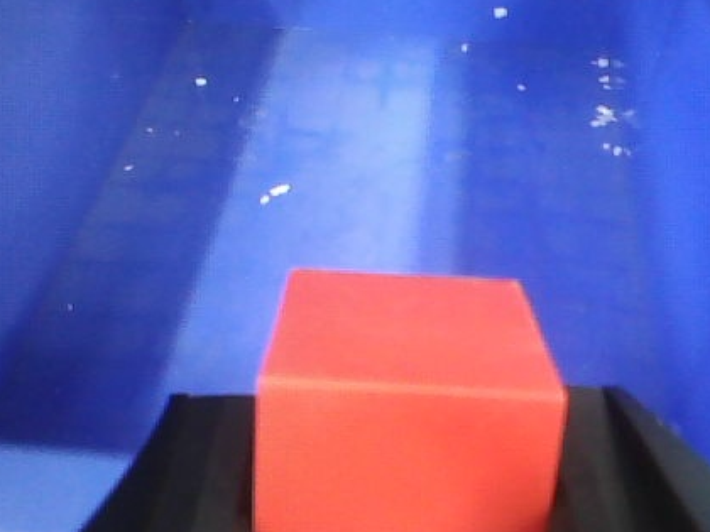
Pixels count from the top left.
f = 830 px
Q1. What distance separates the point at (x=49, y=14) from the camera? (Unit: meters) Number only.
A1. 0.426

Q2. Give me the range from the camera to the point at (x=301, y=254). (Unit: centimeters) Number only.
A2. 46.0

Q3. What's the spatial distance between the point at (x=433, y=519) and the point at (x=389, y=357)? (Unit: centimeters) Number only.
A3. 1.9

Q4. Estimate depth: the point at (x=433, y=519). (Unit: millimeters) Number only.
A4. 99

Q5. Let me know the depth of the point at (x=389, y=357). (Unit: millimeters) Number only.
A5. 98

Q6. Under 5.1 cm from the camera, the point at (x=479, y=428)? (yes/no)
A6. no

